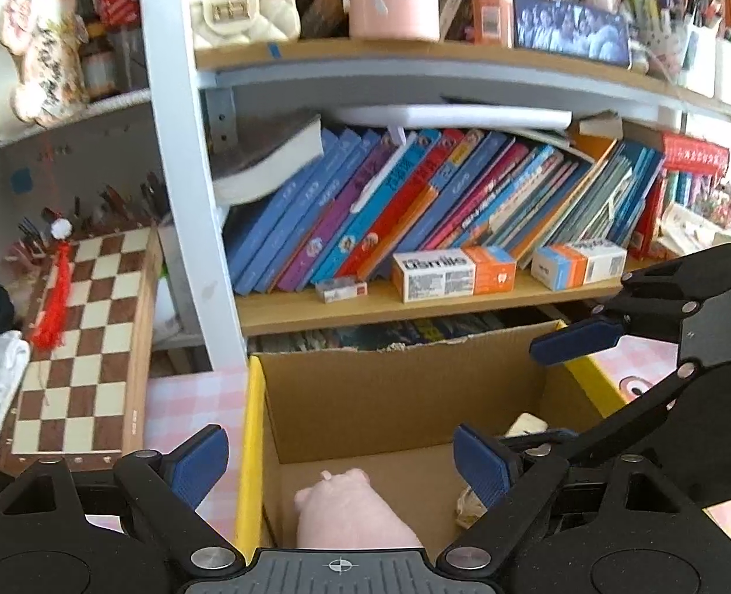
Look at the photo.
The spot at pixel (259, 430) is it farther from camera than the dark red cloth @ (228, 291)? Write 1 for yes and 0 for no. not in the image
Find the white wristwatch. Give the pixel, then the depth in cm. not in this picture
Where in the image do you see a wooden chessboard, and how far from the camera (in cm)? (79, 342), 34.7 centimeters
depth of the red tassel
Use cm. 36.3 centimeters
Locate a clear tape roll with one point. clear tape roll not visible
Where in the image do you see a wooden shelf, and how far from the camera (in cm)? (400, 307), 49.5 centimeters
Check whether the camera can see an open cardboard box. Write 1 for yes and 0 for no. 1
